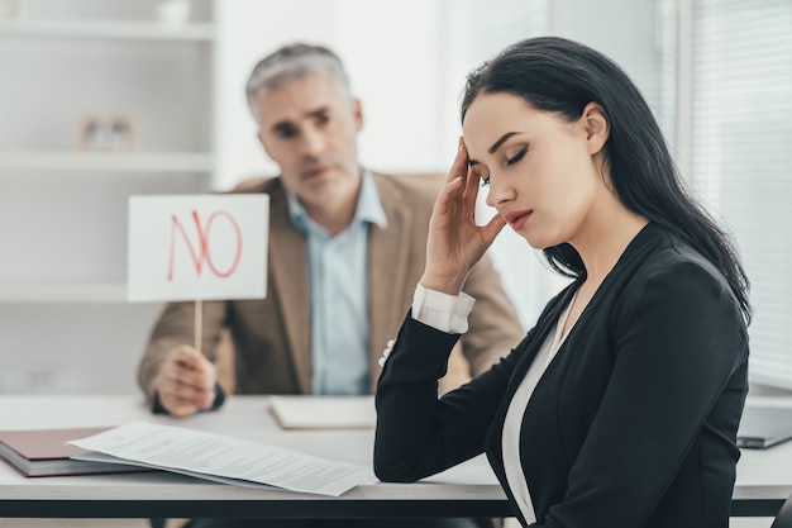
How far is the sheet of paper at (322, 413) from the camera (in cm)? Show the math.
Edge pixels: (270, 413), (376, 413)
Physical size: about 15.3 cm
Size in pixels = 376 - 270 = 106 px
Focal length: about 2250 px
Distance from the camera = focal length * physical size / size in pixels = 2250 * 15.3 / 106 = 324.8 cm
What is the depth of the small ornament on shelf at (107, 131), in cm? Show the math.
Edge pixels: (78, 133), (137, 133)
Physical size: about 12.4 cm
Size in pixels = 137 - 78 = 59 px
Distance from the camera = focal length * physical size / size in pixels = 2250 * 12.4 / 59 = 472.9 cm
